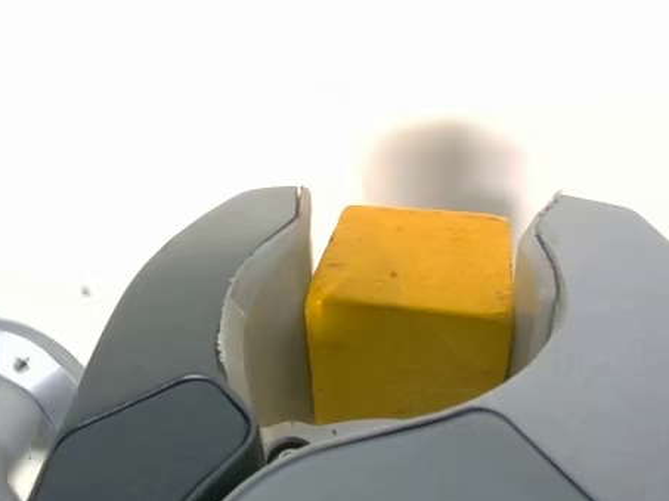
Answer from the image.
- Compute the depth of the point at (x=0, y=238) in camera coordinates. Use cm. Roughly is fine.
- 30 cm
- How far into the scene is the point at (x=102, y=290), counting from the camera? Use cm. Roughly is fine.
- 31 cm
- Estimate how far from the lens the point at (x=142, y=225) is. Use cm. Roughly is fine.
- 29 cm
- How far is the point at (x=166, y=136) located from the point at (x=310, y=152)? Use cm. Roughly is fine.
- 7 cm
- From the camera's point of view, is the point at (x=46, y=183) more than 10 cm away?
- yes
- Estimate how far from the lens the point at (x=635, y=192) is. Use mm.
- 243 mm
